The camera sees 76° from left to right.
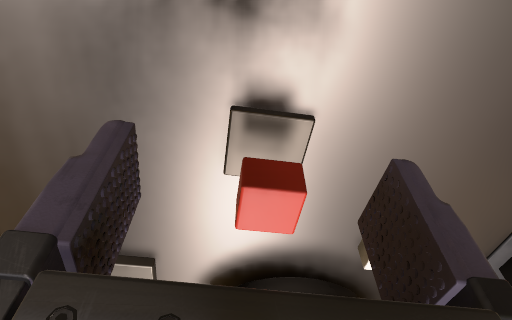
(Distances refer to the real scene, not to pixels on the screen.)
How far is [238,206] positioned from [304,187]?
40 millimetres

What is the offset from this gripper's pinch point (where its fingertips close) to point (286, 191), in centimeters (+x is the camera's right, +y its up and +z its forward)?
(1.5, -1.0, 5.2)

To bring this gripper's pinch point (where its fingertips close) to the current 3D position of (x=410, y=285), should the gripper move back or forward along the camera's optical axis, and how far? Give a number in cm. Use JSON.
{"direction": "back", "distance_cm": 2.8}

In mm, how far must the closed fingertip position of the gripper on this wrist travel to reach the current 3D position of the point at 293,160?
120

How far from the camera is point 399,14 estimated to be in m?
0.190

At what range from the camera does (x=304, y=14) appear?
0.624 feet

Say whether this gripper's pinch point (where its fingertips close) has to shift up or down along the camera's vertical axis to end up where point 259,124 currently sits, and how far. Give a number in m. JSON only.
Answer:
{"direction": "up", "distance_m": 0.032}

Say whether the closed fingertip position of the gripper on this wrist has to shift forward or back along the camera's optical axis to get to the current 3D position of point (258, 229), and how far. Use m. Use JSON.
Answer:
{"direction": "forward", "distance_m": 0.072}

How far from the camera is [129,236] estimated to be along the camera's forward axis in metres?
0.318

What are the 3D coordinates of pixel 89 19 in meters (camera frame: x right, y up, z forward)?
(-0.098, 0.082, 0.192)

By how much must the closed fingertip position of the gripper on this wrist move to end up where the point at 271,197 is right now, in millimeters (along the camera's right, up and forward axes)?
(7, -14, 54)

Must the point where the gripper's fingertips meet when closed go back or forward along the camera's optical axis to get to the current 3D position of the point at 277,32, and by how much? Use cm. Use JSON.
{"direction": "forward", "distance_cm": 6.5}

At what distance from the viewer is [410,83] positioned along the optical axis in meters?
0.218

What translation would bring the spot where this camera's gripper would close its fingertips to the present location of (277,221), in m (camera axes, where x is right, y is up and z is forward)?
(0.011, -0.030, 0.067)

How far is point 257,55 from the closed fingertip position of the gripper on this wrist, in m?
0.104

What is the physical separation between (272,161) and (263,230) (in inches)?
1.71

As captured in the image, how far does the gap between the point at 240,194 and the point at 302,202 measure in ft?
0.118

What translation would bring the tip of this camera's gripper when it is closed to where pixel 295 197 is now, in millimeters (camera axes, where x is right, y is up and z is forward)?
(21, -14, 54)

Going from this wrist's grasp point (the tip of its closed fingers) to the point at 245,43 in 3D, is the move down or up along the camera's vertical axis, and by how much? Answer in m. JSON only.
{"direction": "up", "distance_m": 0.079}

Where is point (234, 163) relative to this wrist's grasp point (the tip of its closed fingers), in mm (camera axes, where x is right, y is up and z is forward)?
(-18, 5, 119)
